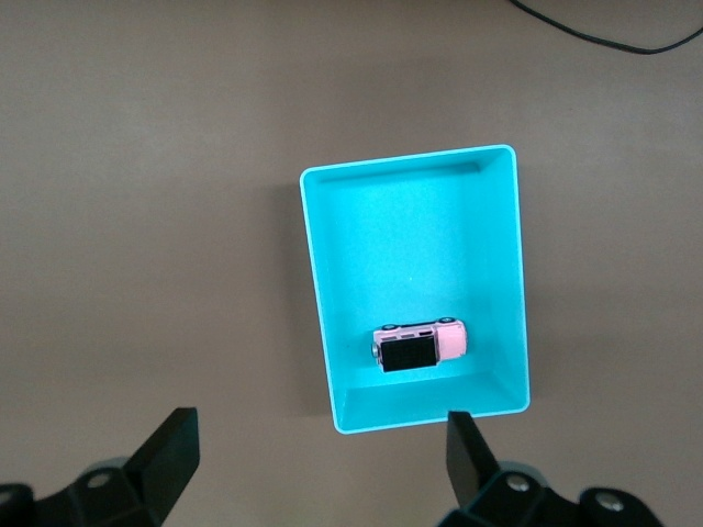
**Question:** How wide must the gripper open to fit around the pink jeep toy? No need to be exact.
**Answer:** 0.06m.

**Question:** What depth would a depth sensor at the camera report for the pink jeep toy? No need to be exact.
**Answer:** 0.55m.

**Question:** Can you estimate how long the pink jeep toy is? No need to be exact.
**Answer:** 0.13m.

